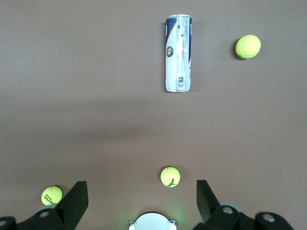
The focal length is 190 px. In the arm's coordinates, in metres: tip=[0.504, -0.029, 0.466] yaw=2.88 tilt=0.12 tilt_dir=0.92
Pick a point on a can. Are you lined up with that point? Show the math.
Can: at (179, 52)
Going straight down, the gripper lands at: (156, 101)
Error right in the picture ~ 0.068 m
Error up in the picture ~ 0.151 m
Picture right, in the arm's axes = (cos(yaw), sin(yaw)) = (cos(2.88), sin(2.88)) = (-0.966, 0.259)
Picture up, in the arm's axes = (-sin(yaw), cos(yaw)) = (-0.259, -0.966)
Move = error right * picture right + error up * picture up = 0.068 * (-0.966, 0.259) + 0.151 * (-0.259, -0.966) = (-0.105, -0.128) m
Target = tip + move = (0.504, -0.029) + (-0.105, -0.128) = (0.399, -0.157) m
Distance to move = sqrt((-0.105)**2 + (-0.128)**2) = 0.166 m
Lined up (within 0.02 m)? 0.166 >= 0.02, so no
